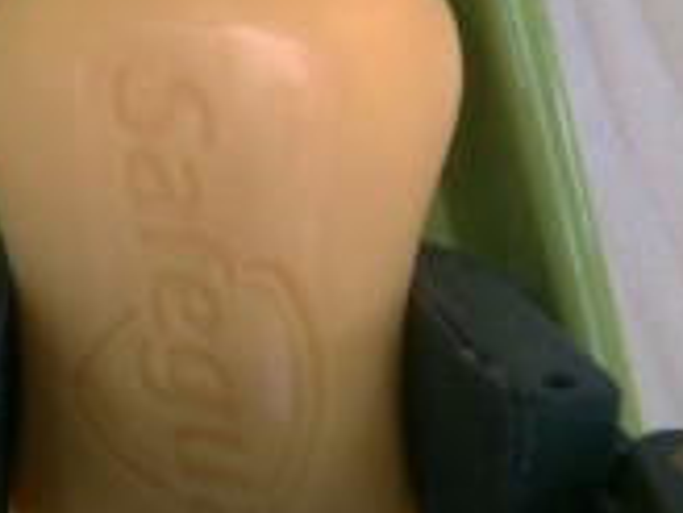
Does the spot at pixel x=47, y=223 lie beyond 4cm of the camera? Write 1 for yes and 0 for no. 1
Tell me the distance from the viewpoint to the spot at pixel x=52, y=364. 7.3cm
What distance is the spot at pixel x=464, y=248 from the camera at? 12.4cm
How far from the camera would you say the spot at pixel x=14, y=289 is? 8.0cm
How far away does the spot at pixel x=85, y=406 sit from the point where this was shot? 7.1cm
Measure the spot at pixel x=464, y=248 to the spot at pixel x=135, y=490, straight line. 6.5cm
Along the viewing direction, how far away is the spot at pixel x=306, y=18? 7.0cm
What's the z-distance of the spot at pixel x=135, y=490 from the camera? 7.1cm
